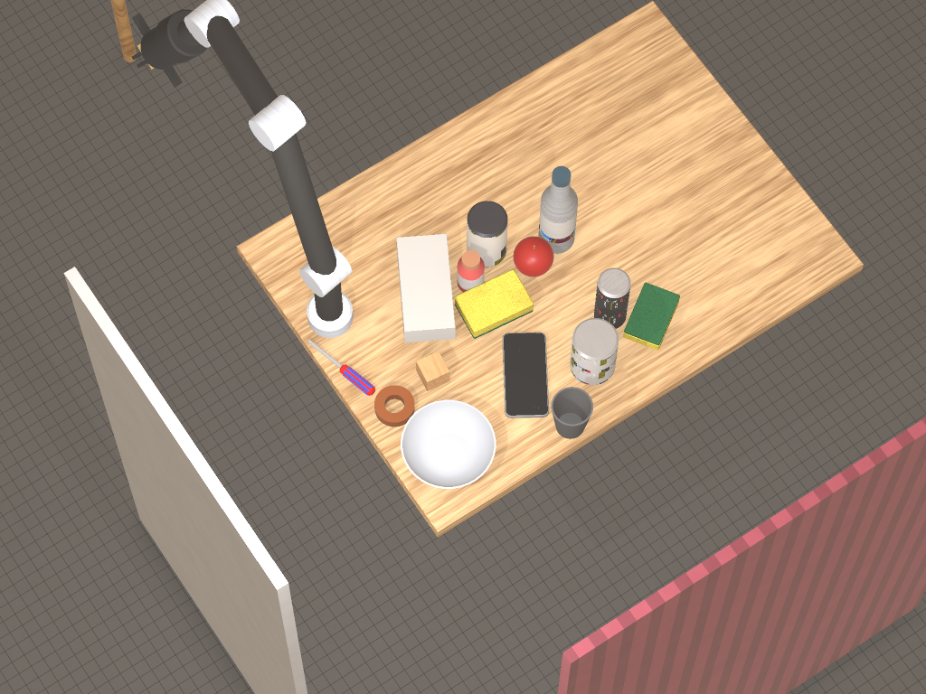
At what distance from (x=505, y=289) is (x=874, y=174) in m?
1.406

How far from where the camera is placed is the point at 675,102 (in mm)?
4671

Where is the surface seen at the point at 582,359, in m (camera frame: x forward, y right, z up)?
(4.379, 0.190, -0.019)

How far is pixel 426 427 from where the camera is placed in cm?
442.5

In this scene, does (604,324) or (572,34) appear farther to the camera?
(572,34)

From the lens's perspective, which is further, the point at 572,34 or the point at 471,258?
the point at 572,34

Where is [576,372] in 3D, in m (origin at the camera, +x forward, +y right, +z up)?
(4.446, 0.183, -0.042)

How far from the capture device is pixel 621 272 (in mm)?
4398

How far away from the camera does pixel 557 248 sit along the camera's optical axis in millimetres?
4539

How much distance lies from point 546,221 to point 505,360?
0.766 ft

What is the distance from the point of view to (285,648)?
439.6cm

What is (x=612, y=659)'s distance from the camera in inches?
161.47

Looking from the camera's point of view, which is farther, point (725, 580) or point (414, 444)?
point (414, 444)

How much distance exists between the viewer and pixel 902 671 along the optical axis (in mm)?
5229

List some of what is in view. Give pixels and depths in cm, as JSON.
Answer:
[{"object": "box", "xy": [426, 288], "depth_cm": 448.0}, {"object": "can", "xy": [487, 231], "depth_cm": 443.9}]

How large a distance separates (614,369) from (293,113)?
2.547 ft

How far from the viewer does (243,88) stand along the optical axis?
404.8cm

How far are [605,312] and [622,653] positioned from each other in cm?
61.1
